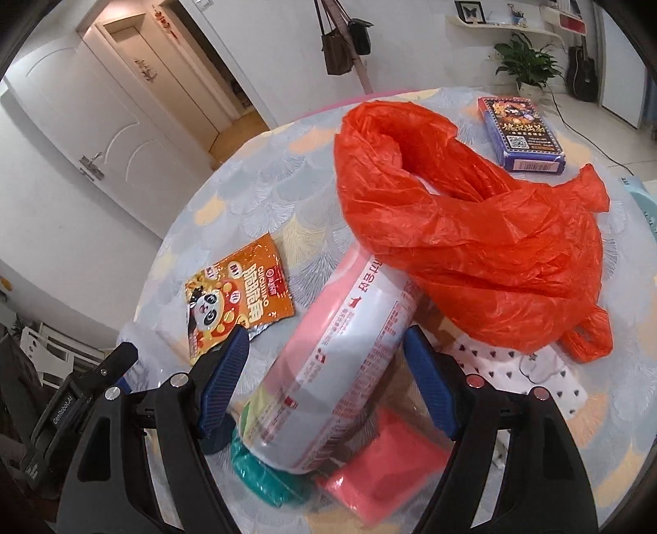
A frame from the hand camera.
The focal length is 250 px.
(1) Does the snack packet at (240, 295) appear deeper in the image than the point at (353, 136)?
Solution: Yes
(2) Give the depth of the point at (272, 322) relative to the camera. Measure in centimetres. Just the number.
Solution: 17.2
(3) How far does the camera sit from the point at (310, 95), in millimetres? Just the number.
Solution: 1374
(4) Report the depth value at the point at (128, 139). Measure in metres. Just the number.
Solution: 1.104
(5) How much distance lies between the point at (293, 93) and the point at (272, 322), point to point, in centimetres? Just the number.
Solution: 166.5
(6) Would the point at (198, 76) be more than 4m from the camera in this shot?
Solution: No
